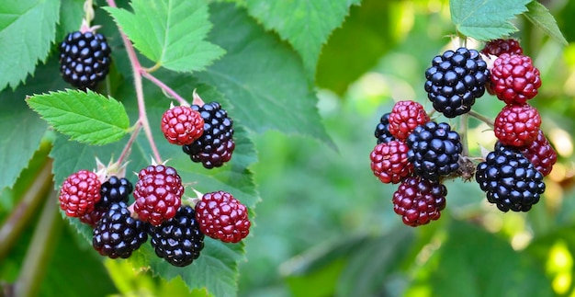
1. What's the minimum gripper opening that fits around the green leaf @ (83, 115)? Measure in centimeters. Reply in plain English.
Probably around 1.7 cm.
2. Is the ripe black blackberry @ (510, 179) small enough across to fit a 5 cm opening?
Yes
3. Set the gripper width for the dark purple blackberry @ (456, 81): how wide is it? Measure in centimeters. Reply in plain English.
Roughly 2.0 cm.
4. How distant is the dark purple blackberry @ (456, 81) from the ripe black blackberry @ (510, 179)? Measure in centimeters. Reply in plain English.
About 3.7 cm apart.
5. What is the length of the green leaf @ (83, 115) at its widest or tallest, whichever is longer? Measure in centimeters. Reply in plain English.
Approximately 3.6 cm.
